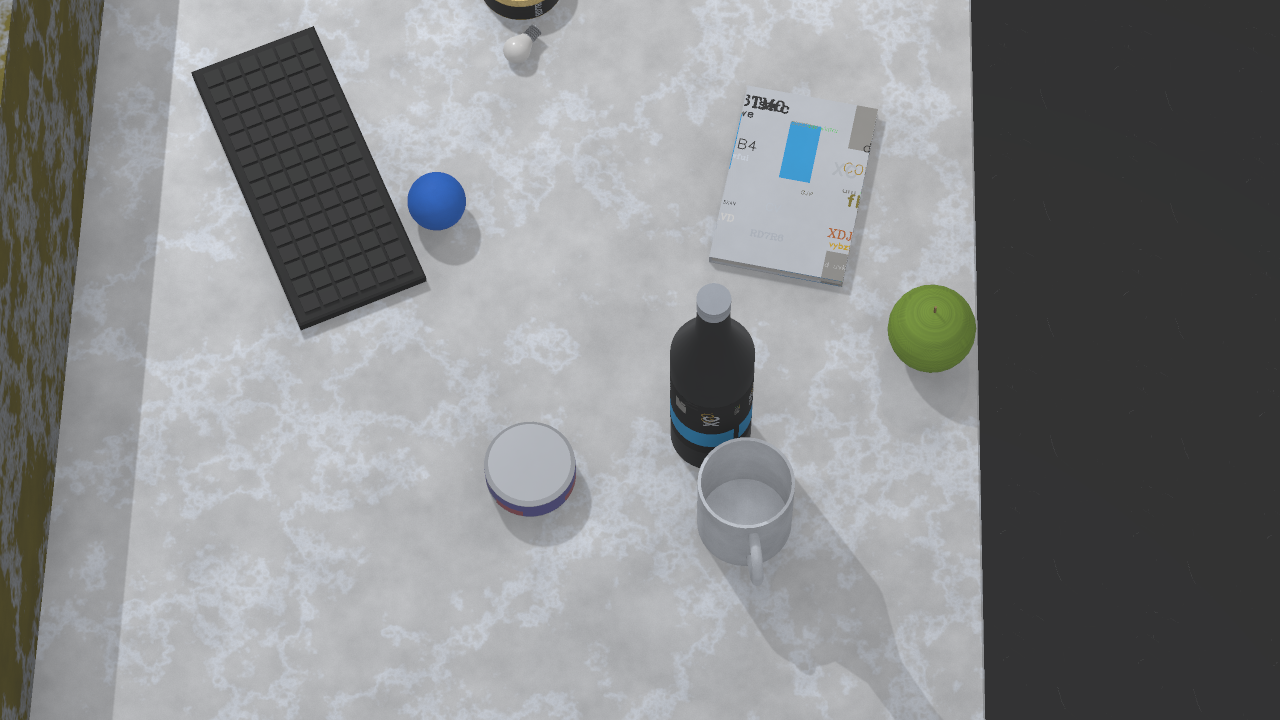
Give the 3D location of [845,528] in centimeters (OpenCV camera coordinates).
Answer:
(19.1, 15.7, 298.0)

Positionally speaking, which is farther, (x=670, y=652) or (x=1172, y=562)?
(x=1172, y=562)

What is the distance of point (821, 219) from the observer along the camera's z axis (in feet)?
10.151

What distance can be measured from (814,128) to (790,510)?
1.408ft

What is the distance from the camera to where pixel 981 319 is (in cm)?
374.5

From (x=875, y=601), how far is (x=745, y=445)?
0.626ft

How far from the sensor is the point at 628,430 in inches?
118.96

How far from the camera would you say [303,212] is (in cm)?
310.2

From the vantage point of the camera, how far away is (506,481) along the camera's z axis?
9.726 feet

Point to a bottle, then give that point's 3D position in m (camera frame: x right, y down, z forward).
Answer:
(710, 378), at (0.062, 0.016, 2.823)

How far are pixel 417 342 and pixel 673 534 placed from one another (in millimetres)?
313

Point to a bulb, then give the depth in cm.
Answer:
[521, 45], 315.9 cm

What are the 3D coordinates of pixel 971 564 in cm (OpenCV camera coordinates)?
(30.7, 18.9, 296.4)

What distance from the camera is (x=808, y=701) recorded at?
2913 mm

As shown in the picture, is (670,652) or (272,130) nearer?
(670,652)

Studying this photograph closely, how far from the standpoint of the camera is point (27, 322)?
9.434ft

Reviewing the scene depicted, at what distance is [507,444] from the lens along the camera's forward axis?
2979 mm

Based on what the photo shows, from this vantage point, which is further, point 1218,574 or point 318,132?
point 1218,574

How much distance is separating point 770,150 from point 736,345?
0.369m
